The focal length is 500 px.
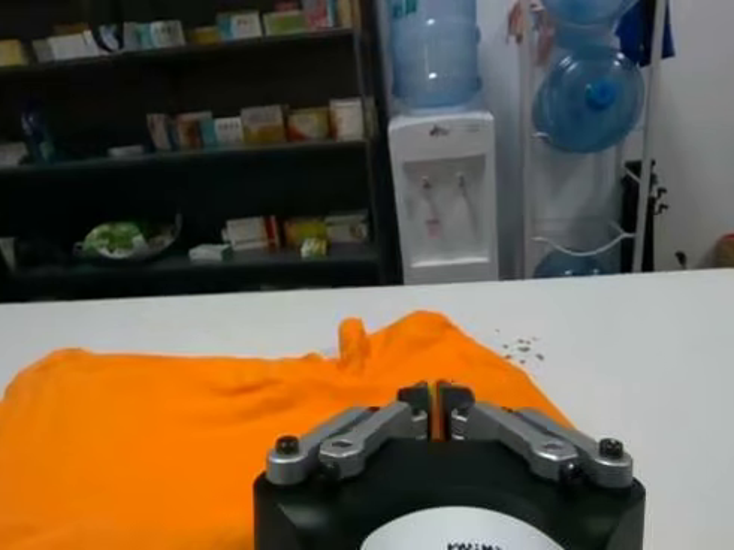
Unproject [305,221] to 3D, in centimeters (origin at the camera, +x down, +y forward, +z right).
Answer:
(-18.9, 179.9, -21.5)

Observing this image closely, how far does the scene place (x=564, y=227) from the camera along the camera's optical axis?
1.747 m

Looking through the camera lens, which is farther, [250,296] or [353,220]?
[353,220]

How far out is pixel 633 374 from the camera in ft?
1.322

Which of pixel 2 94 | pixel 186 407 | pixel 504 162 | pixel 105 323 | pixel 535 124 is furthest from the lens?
pixel 2 94

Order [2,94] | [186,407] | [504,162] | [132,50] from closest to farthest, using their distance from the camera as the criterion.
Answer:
[186,407] < [132,50] < [504,162] < [2,94]

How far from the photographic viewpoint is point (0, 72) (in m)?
1.691

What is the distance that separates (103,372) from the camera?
1.709 ft

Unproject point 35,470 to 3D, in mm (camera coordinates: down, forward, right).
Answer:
(152, 404, -257)

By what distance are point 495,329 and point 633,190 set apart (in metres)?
1.273

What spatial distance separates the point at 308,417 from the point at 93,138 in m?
1.916

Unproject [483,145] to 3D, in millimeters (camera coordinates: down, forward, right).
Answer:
(-355, 1344, 322)

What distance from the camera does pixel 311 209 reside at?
1868 millimetres

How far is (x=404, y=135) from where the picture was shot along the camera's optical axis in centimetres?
136.0

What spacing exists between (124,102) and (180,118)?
246 millimetres

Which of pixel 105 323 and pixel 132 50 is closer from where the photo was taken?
pixel 105 323

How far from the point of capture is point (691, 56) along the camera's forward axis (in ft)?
4.828

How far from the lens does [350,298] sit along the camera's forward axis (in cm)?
61.0

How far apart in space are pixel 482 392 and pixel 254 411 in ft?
0.630

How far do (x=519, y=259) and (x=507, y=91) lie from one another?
58.6 centimetres

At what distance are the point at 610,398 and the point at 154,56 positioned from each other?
161.3 centimetres

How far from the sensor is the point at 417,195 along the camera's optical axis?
143.4 cm
